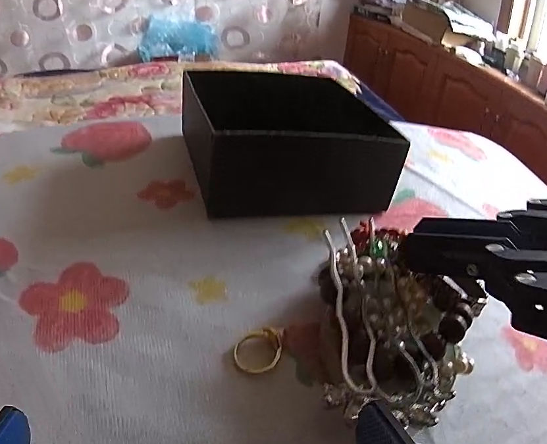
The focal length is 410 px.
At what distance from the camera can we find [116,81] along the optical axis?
3.964 feet

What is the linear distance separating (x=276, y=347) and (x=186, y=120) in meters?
0.19

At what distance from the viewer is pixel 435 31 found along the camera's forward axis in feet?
5.26

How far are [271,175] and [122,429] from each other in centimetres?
15.6

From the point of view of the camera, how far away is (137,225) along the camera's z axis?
22.6cm

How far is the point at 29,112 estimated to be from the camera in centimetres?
97.5

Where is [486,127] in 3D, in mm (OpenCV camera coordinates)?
(859, -401, 1432)

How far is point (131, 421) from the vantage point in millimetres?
133

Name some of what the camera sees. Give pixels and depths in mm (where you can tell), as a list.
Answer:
- gold ring (257,352)
- wooden cabinet (491,102): 1389 mm
- open black box (286,150): 225 mm

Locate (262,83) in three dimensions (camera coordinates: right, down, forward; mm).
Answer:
(-5, -115, 321)

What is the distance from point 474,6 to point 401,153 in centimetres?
211.8

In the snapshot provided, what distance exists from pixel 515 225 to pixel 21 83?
140.7 centimetres

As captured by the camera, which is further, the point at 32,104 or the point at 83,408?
the point at 32,104

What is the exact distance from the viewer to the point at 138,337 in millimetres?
165

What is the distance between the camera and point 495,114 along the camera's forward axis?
4.523 feet

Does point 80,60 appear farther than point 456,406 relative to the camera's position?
Yes

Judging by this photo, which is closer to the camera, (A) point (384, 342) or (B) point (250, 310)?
(A) point (384, 342)

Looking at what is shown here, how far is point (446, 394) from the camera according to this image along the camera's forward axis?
14.9 cm
